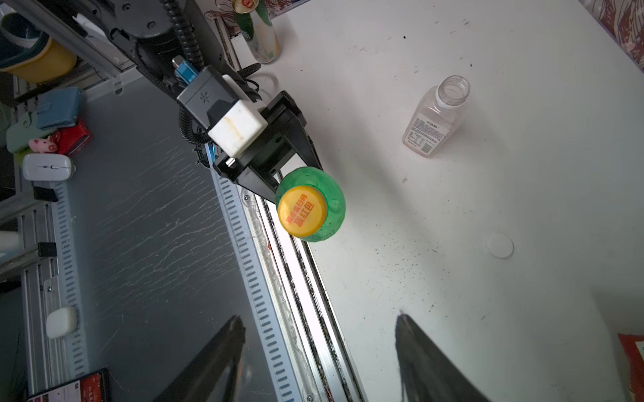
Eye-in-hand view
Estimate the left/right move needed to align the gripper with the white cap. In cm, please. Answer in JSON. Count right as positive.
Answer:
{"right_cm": 30.8}
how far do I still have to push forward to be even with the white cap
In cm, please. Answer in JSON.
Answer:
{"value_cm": 25.4}
